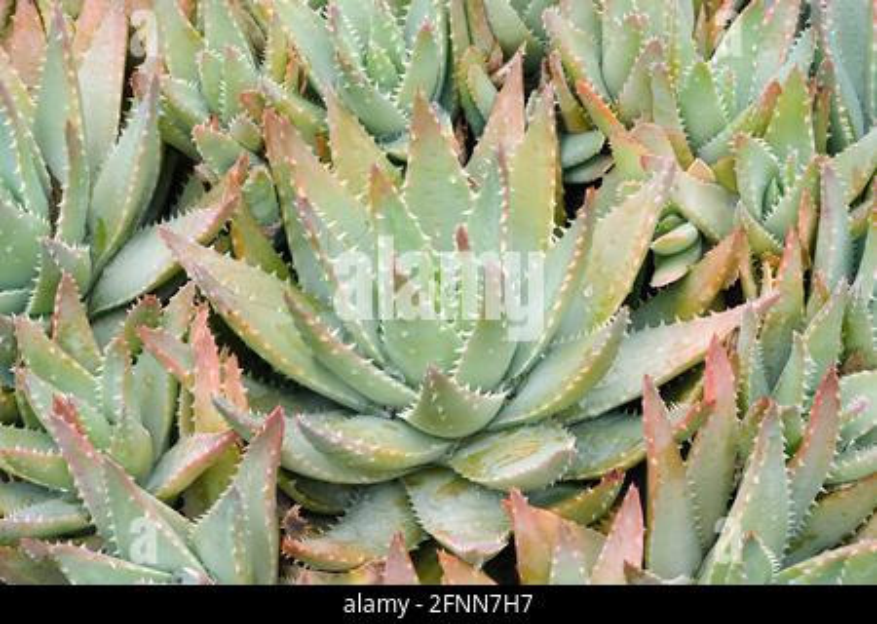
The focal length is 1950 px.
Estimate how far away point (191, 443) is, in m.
0.923
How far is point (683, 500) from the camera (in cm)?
87.2
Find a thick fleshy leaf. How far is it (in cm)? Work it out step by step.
Pixel: (714, 447)
Endpoints: (706, 546), (718, 342)
Size in pixels = √((718 − 706)² + (546 − 342)²) = 204 px
Real size ≈ 9.4 cm
Depth = focal length × real size ÷ size in pixels = 1950 × 9.4 ÷ 204 = 89.9 cm
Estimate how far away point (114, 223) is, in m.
1.014
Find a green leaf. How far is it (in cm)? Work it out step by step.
Pixel: (258, 316)
Endpoints: (164, 231), (365, 406)
Size in pixels = √((365 − 164)² + (406 − 231)²) = 267 px
Real size ≈ 12.8 cm
Depth = focal length × real size ÷ size in pixels = 1950 × 12.8 ÷ 267 = 93.5 cm
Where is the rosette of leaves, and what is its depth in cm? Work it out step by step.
Pixel: (453, 367)
Endpoints: (236, 426), (739, 238)
Size in pixels = √((739 − 236)² + (426 − 238)²) = 537 px
Real size ≈ 25.6 cm
Depth = focal length × real size ÷ size in pixels = 1950 × 25.6 ÷ 537 = 93.0 cm
